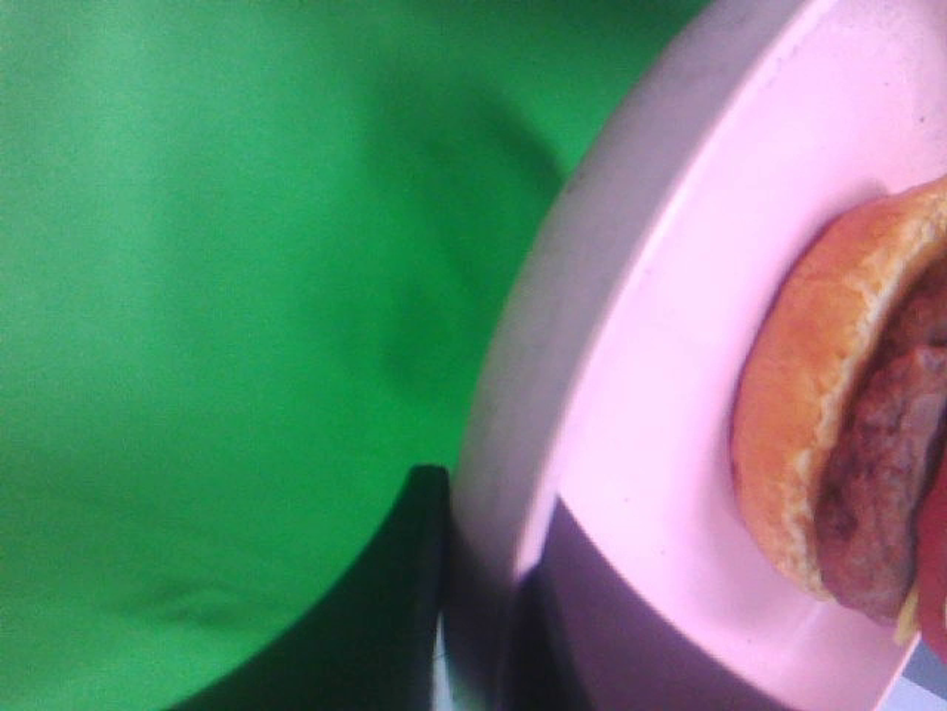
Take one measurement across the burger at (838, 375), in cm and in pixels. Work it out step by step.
True size ≈ 7.7 cm
Edge pixels: (838, 217), (838, 602)
Apparent size = 602 − 217 = 385 px
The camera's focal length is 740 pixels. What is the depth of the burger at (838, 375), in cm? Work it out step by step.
Distance = focal length × true size ÷ apparent size = 740 × 7.7 ÷ 385 = 14.8 cm
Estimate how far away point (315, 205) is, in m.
0.21
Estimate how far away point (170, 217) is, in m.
0.18
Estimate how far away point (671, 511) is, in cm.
14.8
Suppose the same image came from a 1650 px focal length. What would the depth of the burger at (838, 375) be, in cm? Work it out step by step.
Distance = focal length × true size ÷ apparent size = 1650 × 7.7 ÷ 385 = 33.0 cm
